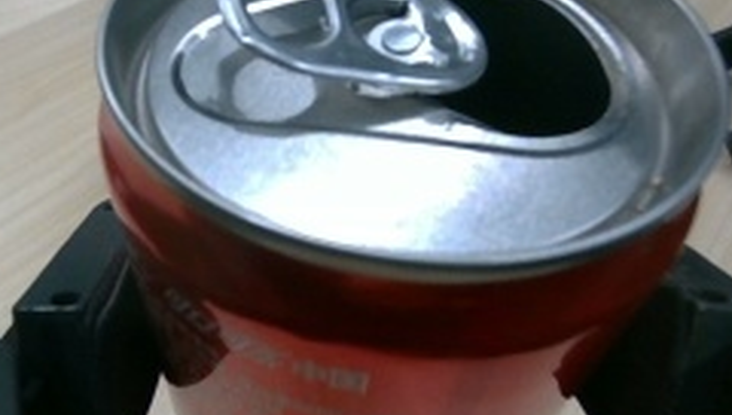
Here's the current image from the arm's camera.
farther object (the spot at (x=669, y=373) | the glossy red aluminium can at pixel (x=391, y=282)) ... spot at (x=669, y=373)
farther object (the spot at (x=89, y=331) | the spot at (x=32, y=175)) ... spot at (x=32, y=175)
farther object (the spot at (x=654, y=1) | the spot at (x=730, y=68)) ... spot at (x=730, y=68)
